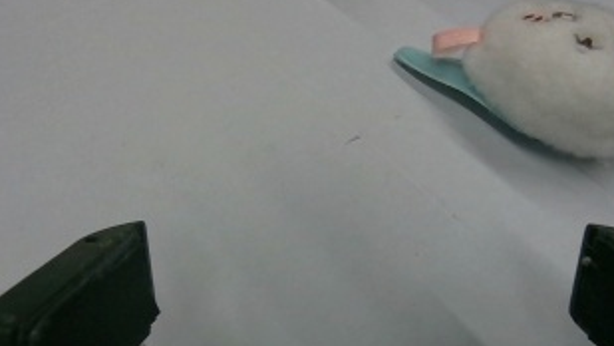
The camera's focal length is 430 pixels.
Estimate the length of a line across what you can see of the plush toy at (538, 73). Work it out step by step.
True size: about 4.5 cm
Edges: (512, 127), (575, 1)
Apparent size = sqrt((575 - 512)^2 + (127 - 1)^2) = 141 px
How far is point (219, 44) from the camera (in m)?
0.168
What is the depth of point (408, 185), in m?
0.139
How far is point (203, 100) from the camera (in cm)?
15.3
